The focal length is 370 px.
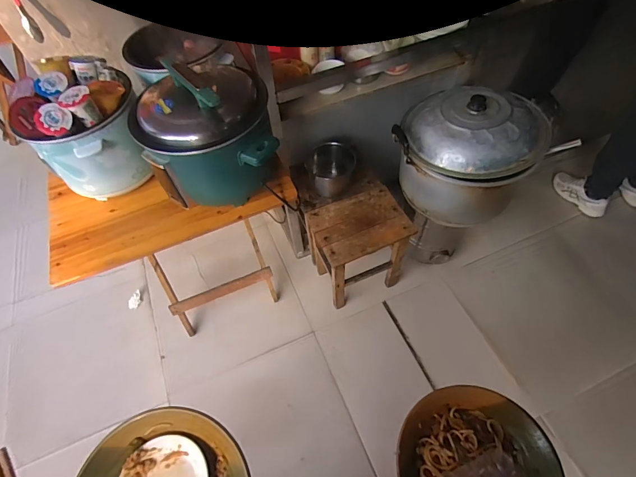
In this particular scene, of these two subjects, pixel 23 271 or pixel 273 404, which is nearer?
pixel 273 404

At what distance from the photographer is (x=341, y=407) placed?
4.258 ft

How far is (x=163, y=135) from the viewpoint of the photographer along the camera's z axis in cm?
85.3

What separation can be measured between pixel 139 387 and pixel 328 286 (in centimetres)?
82.6

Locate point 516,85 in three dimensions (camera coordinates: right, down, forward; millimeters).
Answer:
(781, -600, 1436)

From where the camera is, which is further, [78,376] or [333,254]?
[78,376]

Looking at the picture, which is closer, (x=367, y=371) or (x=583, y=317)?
(x=367, y=371)

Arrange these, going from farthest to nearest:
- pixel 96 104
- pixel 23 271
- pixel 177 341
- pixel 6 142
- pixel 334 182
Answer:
pixel 6 142, pixel 23 271, pixel 177 341, pixel 334 182, pixel 96 104

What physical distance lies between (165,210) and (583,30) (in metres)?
1.807

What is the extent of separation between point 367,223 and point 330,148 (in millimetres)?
303

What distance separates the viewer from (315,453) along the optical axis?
1.224 meters

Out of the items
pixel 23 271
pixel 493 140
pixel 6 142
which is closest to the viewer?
pixel 493 140

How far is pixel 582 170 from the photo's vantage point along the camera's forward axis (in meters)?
1.720

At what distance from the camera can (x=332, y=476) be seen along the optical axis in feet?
3.886

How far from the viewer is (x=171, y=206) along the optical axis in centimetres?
103.5

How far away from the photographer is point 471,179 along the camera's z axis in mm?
1059

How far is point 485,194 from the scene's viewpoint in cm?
109.2

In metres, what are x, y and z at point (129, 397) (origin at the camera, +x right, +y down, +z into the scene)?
(-0.715, 0.602, 1.389)

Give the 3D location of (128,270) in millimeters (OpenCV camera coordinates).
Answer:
(-850, 144, 1637)

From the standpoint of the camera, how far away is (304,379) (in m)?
1.347

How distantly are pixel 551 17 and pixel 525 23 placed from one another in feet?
0.360

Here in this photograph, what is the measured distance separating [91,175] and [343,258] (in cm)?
73.8

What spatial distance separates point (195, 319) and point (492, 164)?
1.214 meters
